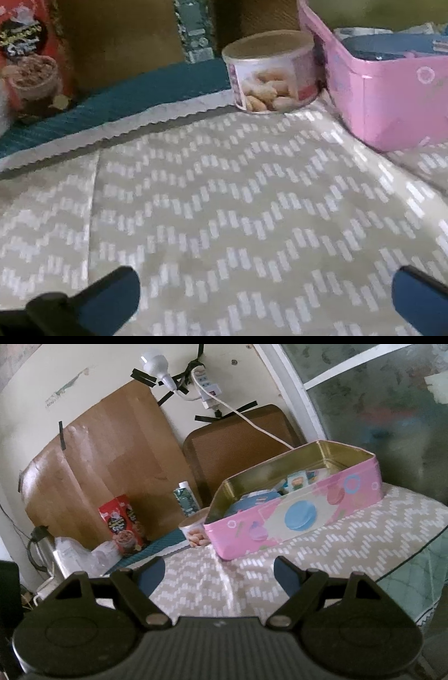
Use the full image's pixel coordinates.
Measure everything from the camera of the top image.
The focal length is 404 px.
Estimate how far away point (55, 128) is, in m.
0.419
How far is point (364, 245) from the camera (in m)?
0.216
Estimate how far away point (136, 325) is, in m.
0.190
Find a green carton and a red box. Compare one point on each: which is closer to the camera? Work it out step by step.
Green carton: at (194, 19), depth ≈ 51.2 cm
Red box: at (27, 46), depth ≈ 41.6 cm
Compare the depths: 41.6 < 51.2
Closer to the camera: red box
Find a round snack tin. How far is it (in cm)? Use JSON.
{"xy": [270, 76], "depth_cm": 33.4}
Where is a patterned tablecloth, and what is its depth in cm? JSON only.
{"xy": [261, 214], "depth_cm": 24.8}
